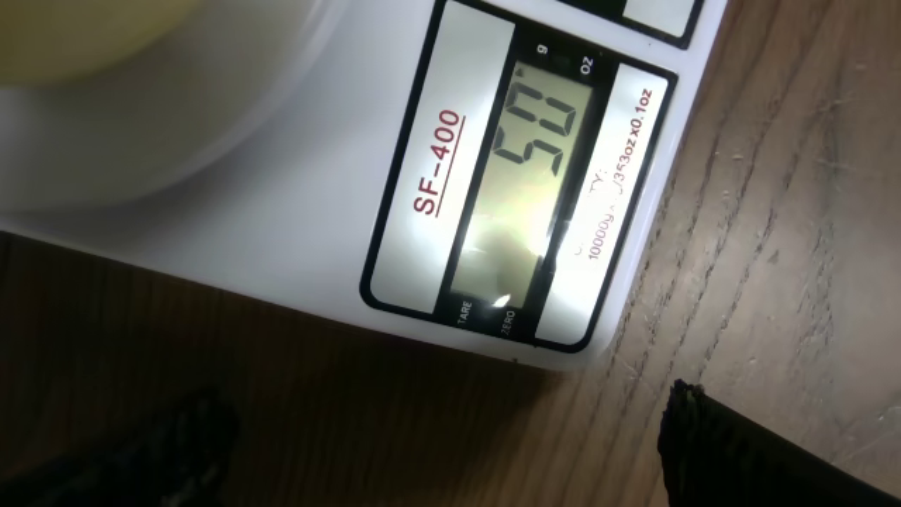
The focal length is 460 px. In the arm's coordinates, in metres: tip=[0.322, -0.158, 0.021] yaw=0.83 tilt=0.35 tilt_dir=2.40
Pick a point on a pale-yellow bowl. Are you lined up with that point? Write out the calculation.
Pale-yellow bowl: pixel (66, 37)
Going straight down, the gripper lands at: (448, 365)
Offset right in the image ≈ -0.062 m
Offset up in the image ≈ 0.071 m
Image right, in the arm's axes = (cos(yaw), sin(yaw)) = (cos(0.83), sin(0.83)) = (0.675, 0.738)
Image up, in the arm's axes = (-sin(yaw), cos(yaw)) = (-0.738, 0.675)
Move = offset right × image right + offset up × image up = -0.062 × (0.675, 0.738) + 0.071 × (-0.738, 0.675) = (-0.094, 0.002) m
New position = tip + move = (0.322, -0.158) + (-0.094, 0.002) = (0.228, -0.156) m
Length of the move = √((-0.094)² + 0.002²) = 0.094 m
Lined up (within 0.02 m)? 0.094 ≥ 0.02, so no
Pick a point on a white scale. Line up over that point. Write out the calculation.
White scale: pixel (430, 209)
Going straight down, the gripper lands at: (448, 365)
Offset right in the image ≈ -0.004 m
Offset up in the image ≈ 0.043 m
Image right, in the arm's axes = (cos(yaw), sin(yaw)) = (cos(0.83), sin(0.83)) = (0.675, 0.738)
Image up, in the arm's axes = (-sin(yaw), cos(yaw)) = (-0.738, 0.675)
Move = offset right × image right + offset up × image up = -0.004 × (0.675, 0.738) + 0.043 × (-0.738, 0.675) = (-0.034, 0.026) m
New position = tip + move = (0.322, -0.158) + (-0.034, 0.026) = (0.288, -0.132) m
Length of the move = √((-0.034)² + 0.026²) = 0.043 m
Lined up to begin with (within 0.02 m)? 0.043 ≥ 0.02, so no
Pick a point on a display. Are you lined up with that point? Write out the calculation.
Display: pixel (545, 104)
Going straight down, the gripper lands at: (448, 365)
Offset right in the image ≈ 0.021 m
Offset up in the image ≈ 0.066 m
Image right, in the arm's axes = (cos(yaw), sin(yaw)) = (cos(0.83), sin(0.83)) = (0.675, 0.738)
Image up, in the arm's axes = (-sin(yaw), cos(yaw)) = (-0.738, 0.675)
Move = offset right × image right + offset up × image up = 0.021 × (0.675, 0.738) + 0.066 × (-0.738, 0.675) = (-0.035, 0.060) m
New position = tip + move = (0.322, -0.158) + (-0.035, 0.060) = (0.287, -0.098) m
Length of the move = √((-0.035)² + 0.060²) = 0.069 m
Lined up (within 0.02 m)? 0.069 ≥ 0.02, so no
